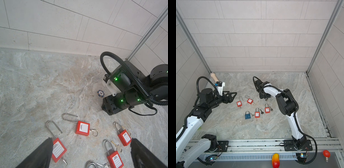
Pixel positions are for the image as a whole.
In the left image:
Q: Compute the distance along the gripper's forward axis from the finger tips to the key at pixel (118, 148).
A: 16.5 centimetres.
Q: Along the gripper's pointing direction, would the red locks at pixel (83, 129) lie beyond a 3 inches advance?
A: Yes.
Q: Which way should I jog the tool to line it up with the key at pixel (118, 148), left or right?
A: Right.
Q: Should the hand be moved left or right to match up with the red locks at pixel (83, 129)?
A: Left.
